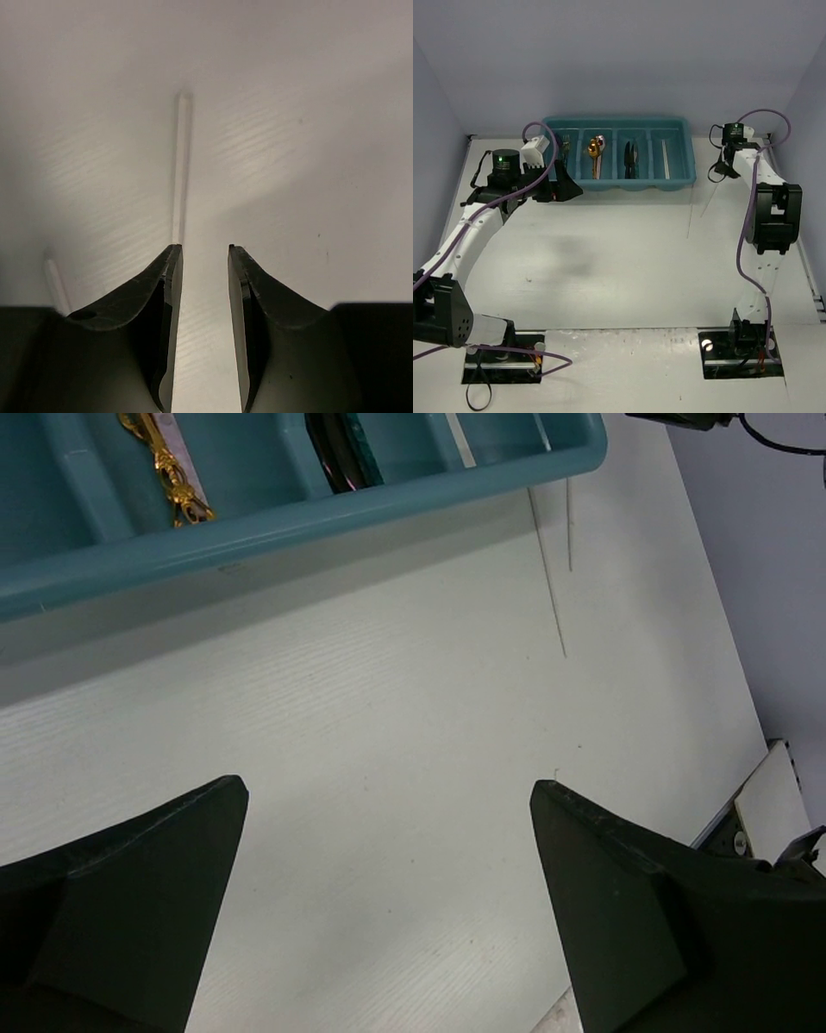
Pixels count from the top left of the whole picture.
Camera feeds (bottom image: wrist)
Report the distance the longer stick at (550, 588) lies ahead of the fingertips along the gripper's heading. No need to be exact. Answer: Roughly 34 centimetres
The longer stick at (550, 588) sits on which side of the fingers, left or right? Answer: Right
